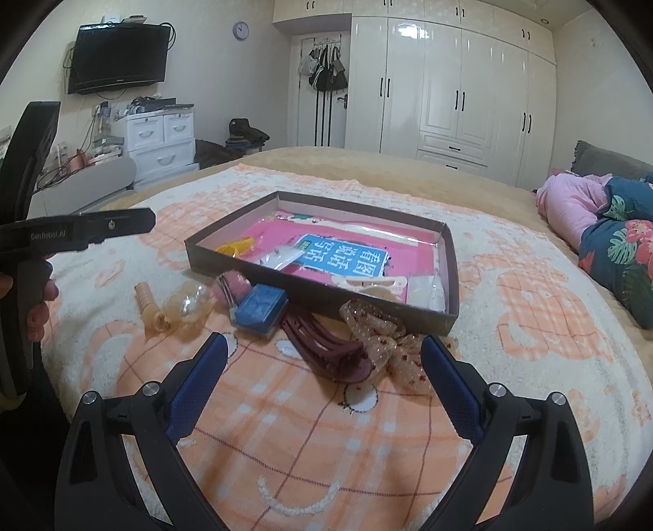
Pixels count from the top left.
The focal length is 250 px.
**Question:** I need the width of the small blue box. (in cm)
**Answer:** 3.4 centimeters

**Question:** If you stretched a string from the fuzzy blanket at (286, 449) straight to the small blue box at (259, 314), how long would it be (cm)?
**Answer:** 10.4 centimeters

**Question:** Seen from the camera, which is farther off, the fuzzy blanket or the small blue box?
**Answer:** the small blue box

